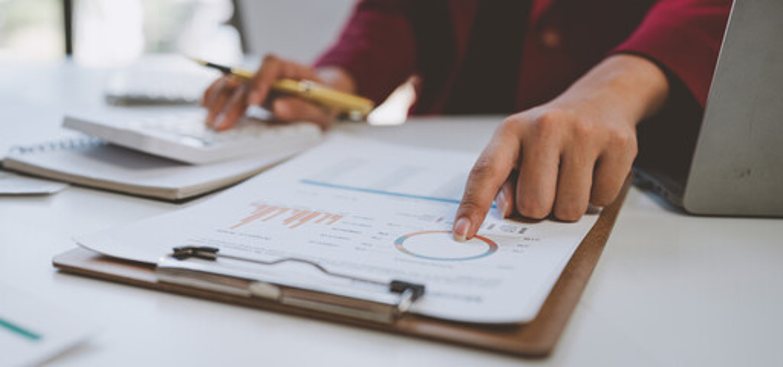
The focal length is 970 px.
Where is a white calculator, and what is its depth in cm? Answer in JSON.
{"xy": [194, 135], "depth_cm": 64.3}
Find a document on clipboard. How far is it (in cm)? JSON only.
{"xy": [355, 237], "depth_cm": 45.5}
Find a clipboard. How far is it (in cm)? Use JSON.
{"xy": [406, 326], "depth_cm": 37.8}
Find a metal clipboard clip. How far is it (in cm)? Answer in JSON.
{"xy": [285, 289], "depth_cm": 39.6}
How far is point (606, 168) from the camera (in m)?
0.504
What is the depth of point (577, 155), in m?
0.494
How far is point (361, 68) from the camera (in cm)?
91.2
